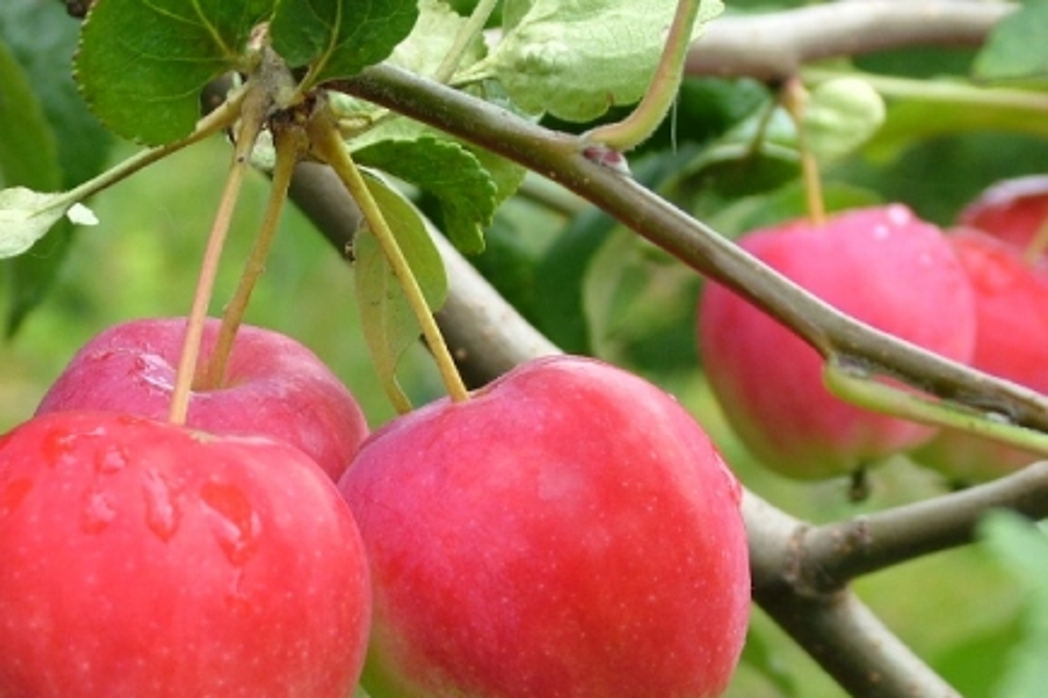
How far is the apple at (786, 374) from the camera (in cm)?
58.2
